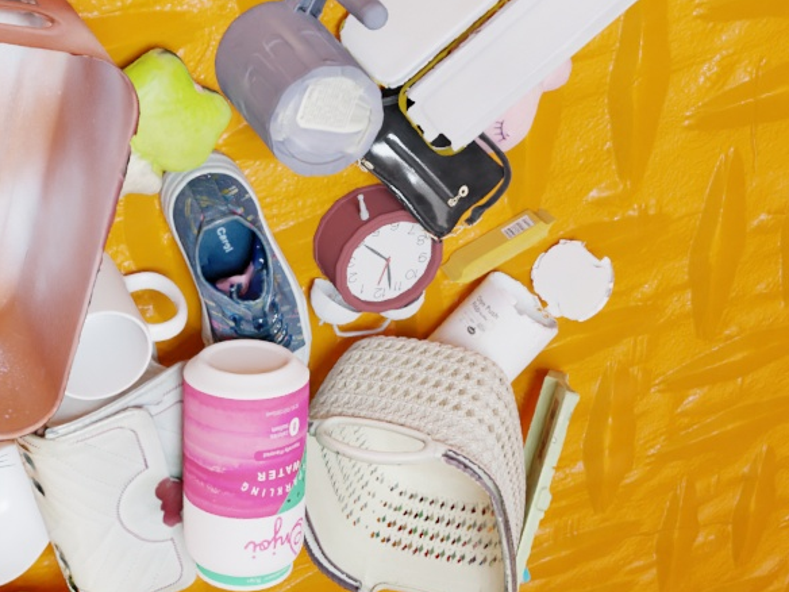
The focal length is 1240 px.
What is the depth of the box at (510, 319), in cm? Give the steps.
Opposite edges: (453, 345), (583, 242)
True size ≈ 13.7 cm
Size in the image = sqrt((583 - 453)^2 + (345 - 242)^2) = 166 px
Depth = focal length * true size / size in the image = 1240 * 13.7 / 166 = 102.3 cm
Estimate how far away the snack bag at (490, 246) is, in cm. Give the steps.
Opposite edges: (446, 276), (552, 216)
True size ≈ 10.0 cm
Size in the image = sqrt((552 - 446)^2 + (276 - 216)^2) = 122 px
Depth = focal length * true size / size in the image = 1240 * 10.0 / 122 = 101.6 cm
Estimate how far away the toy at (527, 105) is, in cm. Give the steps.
Opposite edges: (485, 137), (572, 59)
True size ≈ 8.6 cm
Size in the image = sqrt((572 - 485)^2 + (137 - 59)^2) = 117 px
Depth = focal length * true size / size in the image = 1240 * 8.6 / 117 = 91.1 cm
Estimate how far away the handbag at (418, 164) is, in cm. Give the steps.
Opposite edges: (383, 90), (497, 201)
True size ≈ 11.5 cm
Size in the image = sqrt((497 - 383)^2 + (201 - 90)^2) = 159 px
Depth = focal length * true size / size in the image = 1240 * 11.5 / 159 = 89.7 cm
